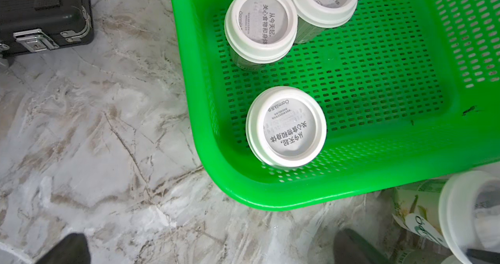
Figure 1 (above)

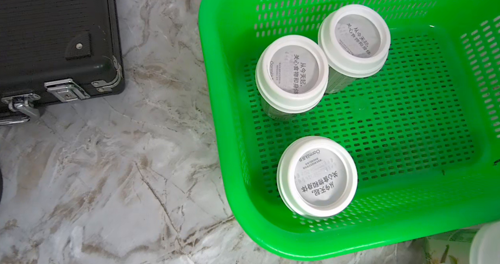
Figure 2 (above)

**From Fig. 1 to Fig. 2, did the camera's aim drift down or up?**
up

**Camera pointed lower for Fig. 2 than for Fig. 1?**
no

